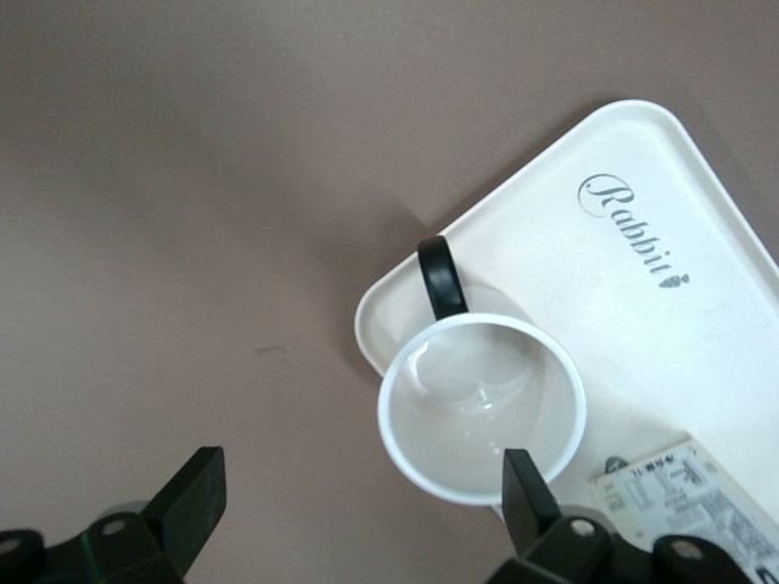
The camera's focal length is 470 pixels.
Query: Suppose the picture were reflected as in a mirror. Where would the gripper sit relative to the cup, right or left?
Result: right
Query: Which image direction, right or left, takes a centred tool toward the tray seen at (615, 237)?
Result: right
